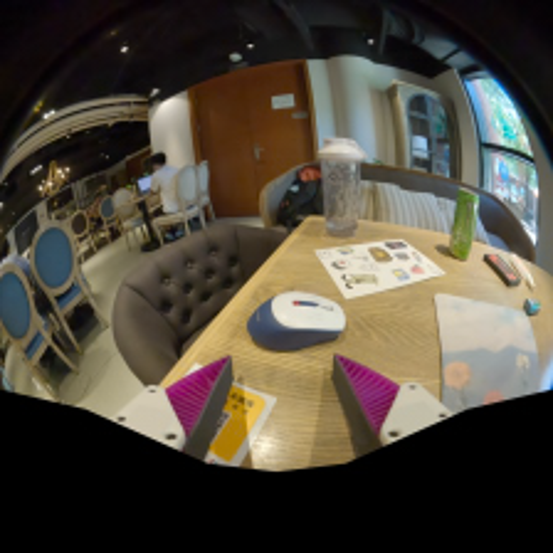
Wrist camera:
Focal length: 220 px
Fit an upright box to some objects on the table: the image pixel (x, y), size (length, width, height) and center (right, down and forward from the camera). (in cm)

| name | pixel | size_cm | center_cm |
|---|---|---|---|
| blue and white computer mouse | [290, 319] | [10.8, 5.5, 3.6] | [2.1, 5.1, 23.9] |

